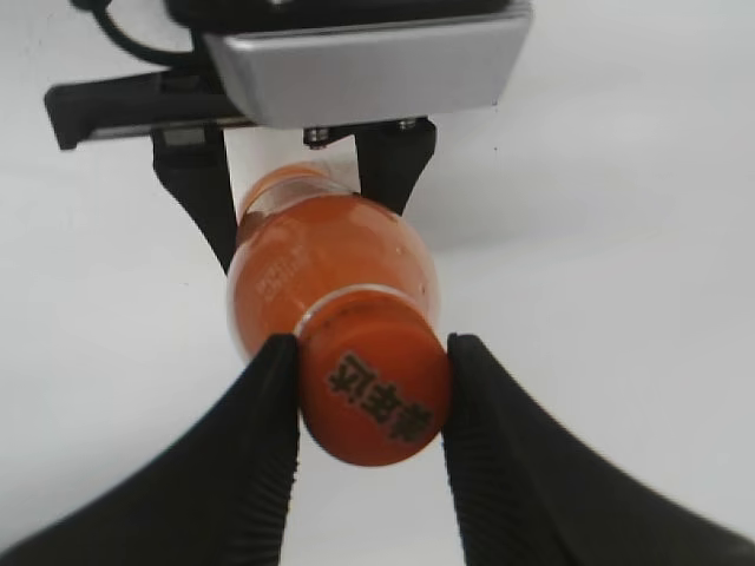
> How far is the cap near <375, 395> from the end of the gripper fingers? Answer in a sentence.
The gap between the jaw tips and the cap near <375, 395> is about 0.6 in.
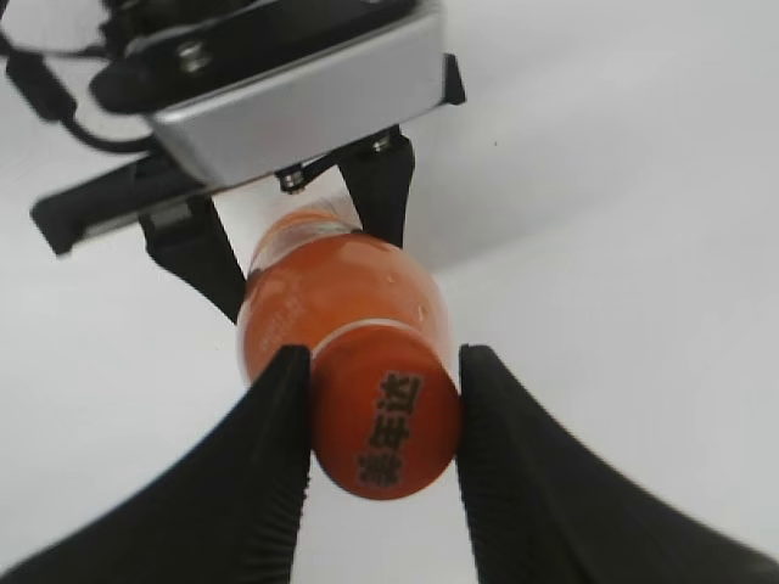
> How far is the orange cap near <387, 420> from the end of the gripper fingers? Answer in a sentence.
The gap between the jaw tips and the orange cap near <387, 420> is about 0.5 in.
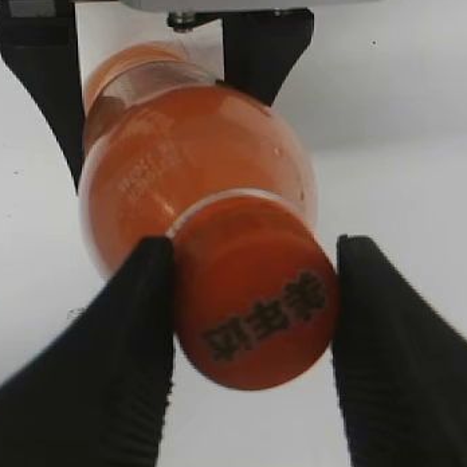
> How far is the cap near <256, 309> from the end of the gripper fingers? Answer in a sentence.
The gap between the jaw tips and the cap near <256, 309> is about 0.5 in.
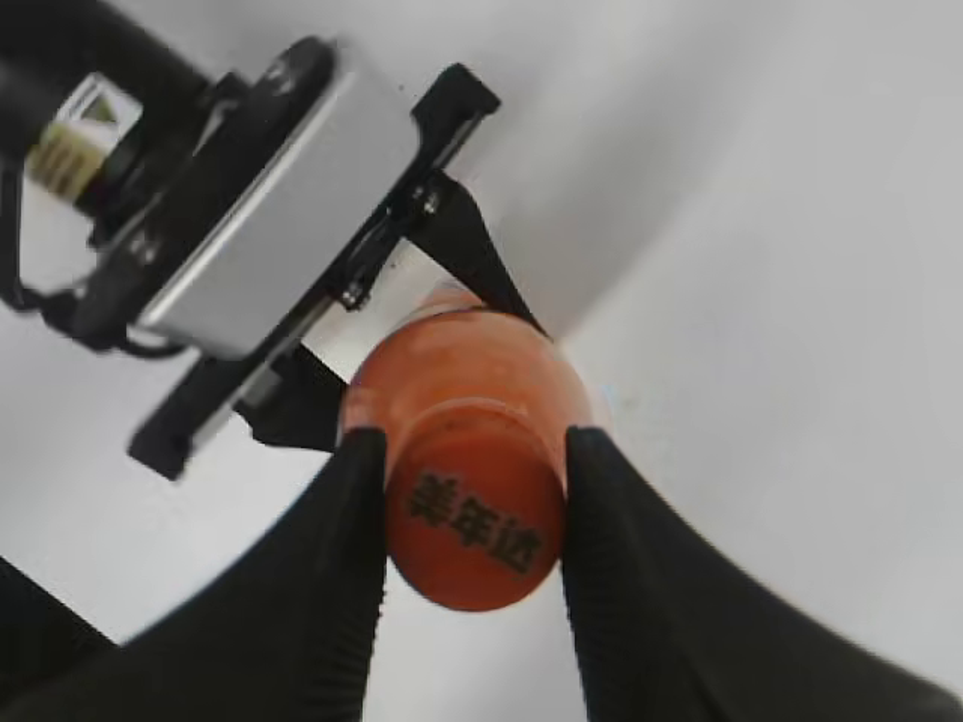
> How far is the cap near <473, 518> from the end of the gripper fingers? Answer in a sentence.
The gap between the jaw tips and the cap near <473, 518> is about 0.4 in.
